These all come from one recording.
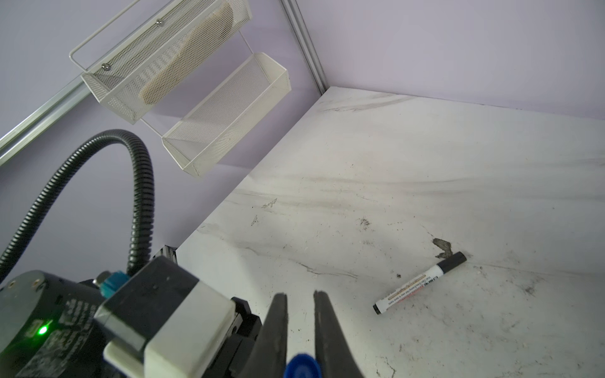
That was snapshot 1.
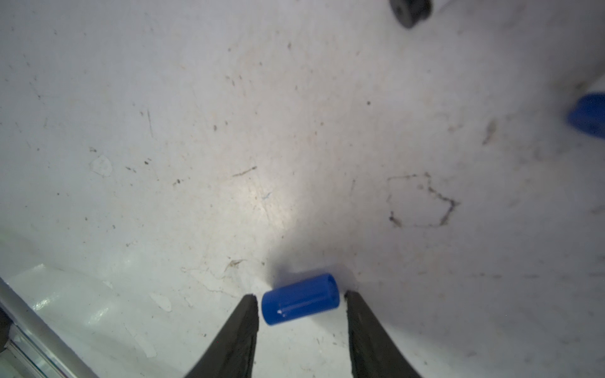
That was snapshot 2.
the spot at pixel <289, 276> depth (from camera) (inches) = 4.0
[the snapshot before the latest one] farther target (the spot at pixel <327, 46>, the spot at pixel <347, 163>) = spot at pixel <327, 46>
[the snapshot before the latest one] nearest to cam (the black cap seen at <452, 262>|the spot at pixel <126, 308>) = spot at pixel <126, 308>
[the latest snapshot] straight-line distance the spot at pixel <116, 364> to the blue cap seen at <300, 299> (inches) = 7.2
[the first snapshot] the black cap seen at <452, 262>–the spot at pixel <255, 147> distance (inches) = 23.1
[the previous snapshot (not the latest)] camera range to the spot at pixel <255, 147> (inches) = 27.8
